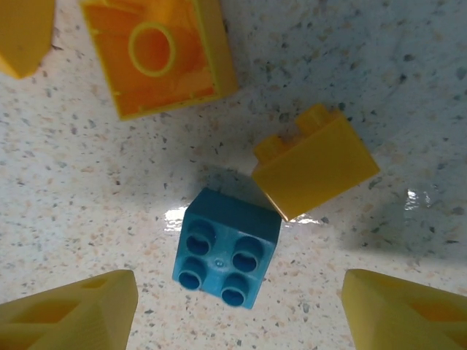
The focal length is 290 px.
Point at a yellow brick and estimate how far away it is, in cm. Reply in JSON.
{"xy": [315, 169], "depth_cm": 8.2}
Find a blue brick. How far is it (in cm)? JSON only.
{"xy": [227, 248], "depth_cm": 9.6}
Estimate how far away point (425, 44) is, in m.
0.077
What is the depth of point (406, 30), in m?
0.077
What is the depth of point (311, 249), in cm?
10.9
